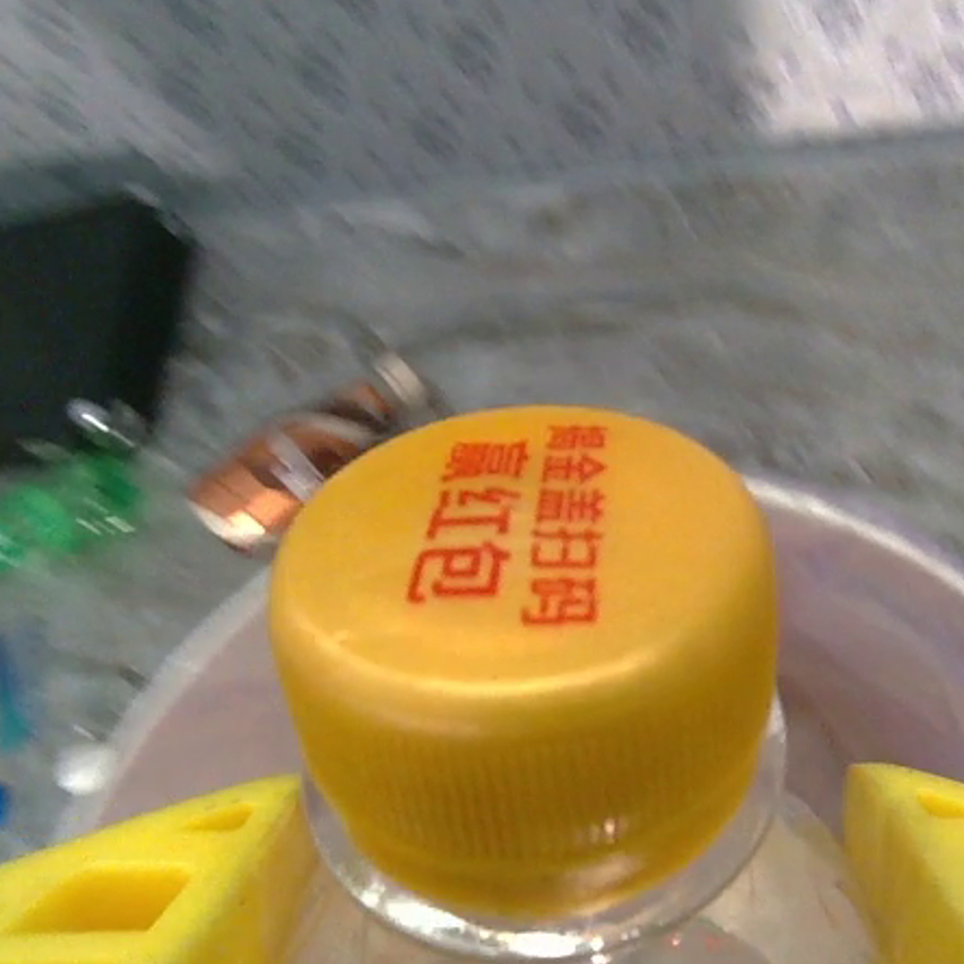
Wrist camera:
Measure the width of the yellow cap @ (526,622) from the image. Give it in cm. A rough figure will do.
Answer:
4
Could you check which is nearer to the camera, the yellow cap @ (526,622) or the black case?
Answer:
yellow cap
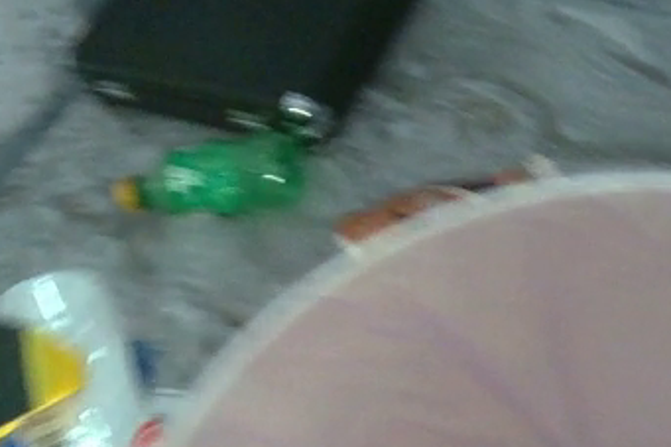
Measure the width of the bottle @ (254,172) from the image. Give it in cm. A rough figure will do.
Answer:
6
